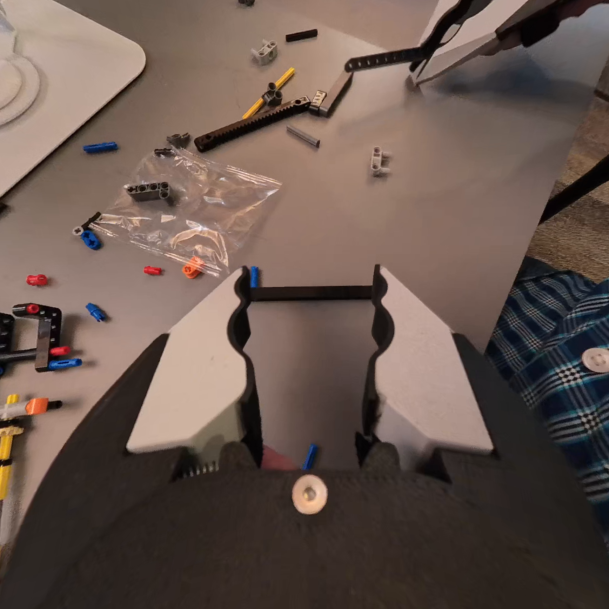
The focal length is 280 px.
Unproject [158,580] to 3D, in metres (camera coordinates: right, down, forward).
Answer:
(-0.021, 0.039, 0.042)

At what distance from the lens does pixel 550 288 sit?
0.794 feet

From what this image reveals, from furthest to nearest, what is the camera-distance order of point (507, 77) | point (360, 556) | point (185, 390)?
point (507, 77) → point (185, 390) → point (360, 556)

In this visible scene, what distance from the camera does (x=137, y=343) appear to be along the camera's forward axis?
0.188m

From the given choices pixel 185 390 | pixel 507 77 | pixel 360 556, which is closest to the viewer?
pixel 360 556

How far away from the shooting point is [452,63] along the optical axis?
8.70 inches

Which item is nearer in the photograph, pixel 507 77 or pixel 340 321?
pixel 340 321

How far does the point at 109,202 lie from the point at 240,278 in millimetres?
166

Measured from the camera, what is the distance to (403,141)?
0.762 ft

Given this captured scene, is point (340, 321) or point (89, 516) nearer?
point (89, 516)

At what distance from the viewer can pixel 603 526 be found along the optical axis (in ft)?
0.329

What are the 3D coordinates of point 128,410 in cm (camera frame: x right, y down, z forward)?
(-4.2, 2.5, 6.9)

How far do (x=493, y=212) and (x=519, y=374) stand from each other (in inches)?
5.13

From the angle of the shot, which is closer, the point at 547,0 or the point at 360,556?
the point at 360,556

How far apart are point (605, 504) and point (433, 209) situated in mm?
185

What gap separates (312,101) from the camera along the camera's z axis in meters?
0.235

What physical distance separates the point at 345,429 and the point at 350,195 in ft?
0.550

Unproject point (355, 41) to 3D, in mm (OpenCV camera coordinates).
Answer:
(50, -253, 264)

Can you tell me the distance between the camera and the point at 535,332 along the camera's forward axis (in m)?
0.218

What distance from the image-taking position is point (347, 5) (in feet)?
0.910

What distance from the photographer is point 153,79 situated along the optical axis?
0.249 meters

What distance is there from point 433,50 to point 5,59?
0.364 m

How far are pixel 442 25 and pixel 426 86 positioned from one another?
40 mm
